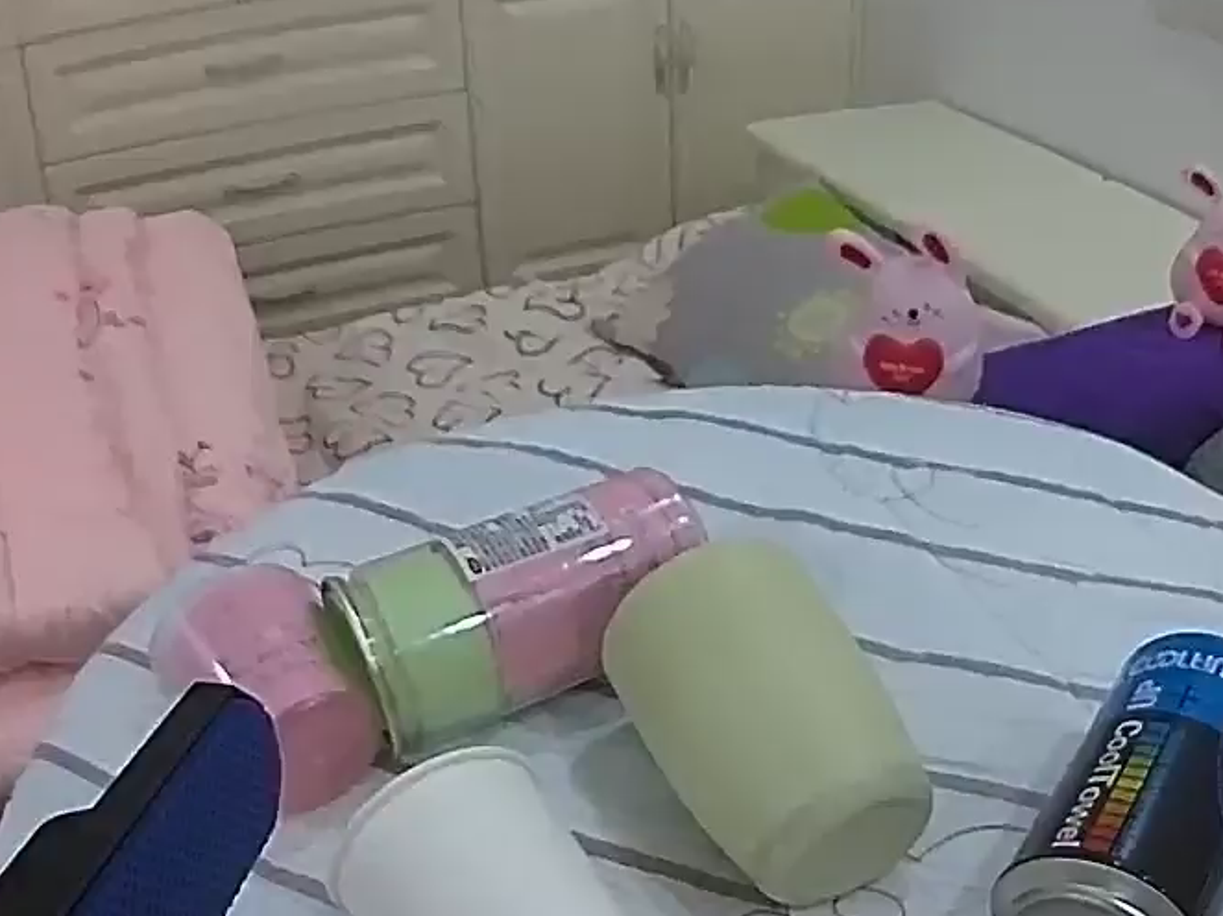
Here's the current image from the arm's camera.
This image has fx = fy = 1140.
Q: Hey, quick question: would the pale green cup located at (x=750, y=695) be too wide for the gripper if the fingers open to 3.4cm?
A: yes
Q: What horizontal direction, left or right, takes the small pink cup located at (x=248, y=628) to the white paper cup located at (x=464, y=878) in this picture?
A: right
Q: Answer down or up: on screen, which way is the small pink cup located at (x=248, y=628) from the white paper cup located at (x=464, y=878)?
A: up
Q: Which way in the image, up or down, should the robot move the pale green cup located at (x=750, y=695) to put it at the white paper cup located at (x=464, y=878)?
A: down
Q: To put the pale green cup located at (x=750, y=695) where the white paper cup located at (x=464, y=878) is, should it go right or left in the photo?
A: left
